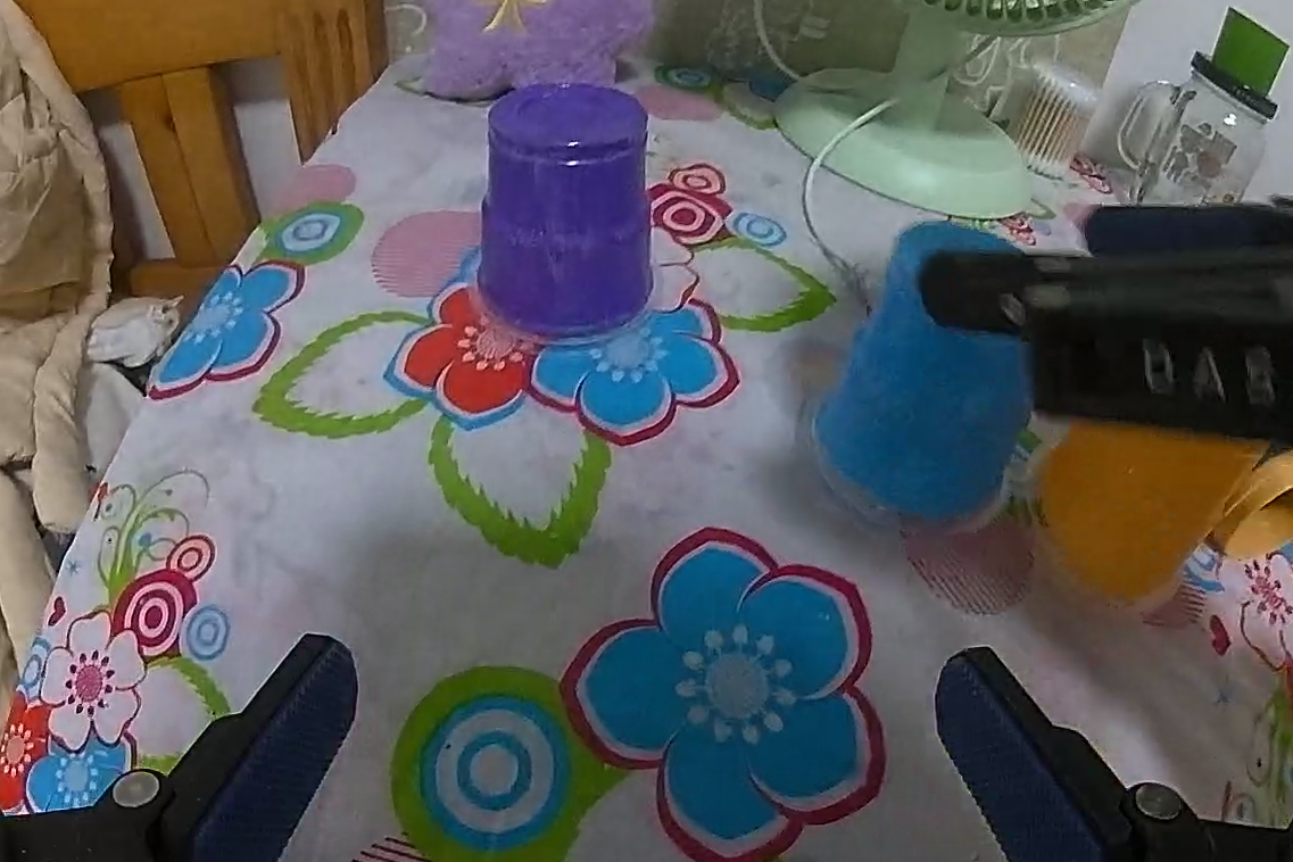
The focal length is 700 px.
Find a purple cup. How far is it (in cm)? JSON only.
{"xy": [566, 214], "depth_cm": 21.7}
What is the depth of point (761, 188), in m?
0.34
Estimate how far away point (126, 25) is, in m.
0.35
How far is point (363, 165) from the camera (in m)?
0.33
